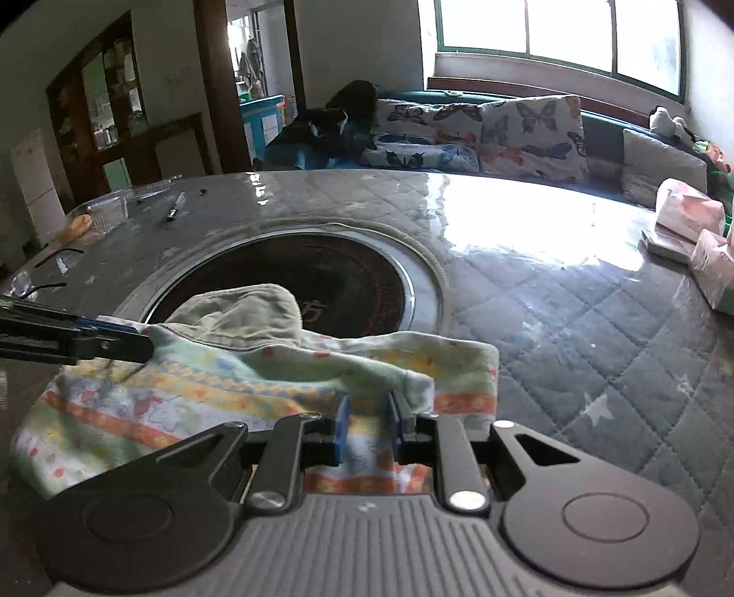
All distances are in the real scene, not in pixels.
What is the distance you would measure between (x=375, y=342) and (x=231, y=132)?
284.3 centimetres

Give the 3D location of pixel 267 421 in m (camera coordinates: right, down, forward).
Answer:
(-0.046, 0.047, 0.147)

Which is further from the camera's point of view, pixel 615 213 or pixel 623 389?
pixel 615 213

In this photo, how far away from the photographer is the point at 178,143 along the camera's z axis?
2.31 meters

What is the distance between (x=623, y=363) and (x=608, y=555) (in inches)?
8.05

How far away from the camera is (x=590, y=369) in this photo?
18.6 centimetres

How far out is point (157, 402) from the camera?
16.8cm

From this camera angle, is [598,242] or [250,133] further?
[250,133]

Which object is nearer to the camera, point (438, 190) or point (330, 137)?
point (438, 190)

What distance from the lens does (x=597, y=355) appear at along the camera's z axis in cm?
19.3

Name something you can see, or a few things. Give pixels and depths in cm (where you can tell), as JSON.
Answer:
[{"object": "small patterned garment", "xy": [192, 390], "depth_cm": 17.7}, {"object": "grey quilted table", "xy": [574, 321], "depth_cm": 22.0}, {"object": "round black hotplate", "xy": [330, 275], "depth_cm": 29.2}, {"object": "black pen", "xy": [175, 208], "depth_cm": 46.8}, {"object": "clear plastic box", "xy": [110, 209]}]

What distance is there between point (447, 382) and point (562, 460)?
0.11 meters

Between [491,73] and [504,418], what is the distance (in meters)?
2.59

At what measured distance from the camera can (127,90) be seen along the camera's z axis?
218.9 cm

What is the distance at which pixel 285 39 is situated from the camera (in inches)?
119.46

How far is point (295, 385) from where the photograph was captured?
0.528 ft

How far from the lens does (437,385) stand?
0.18 meters

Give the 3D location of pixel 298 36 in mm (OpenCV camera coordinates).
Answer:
(-430, -1790, 1594)
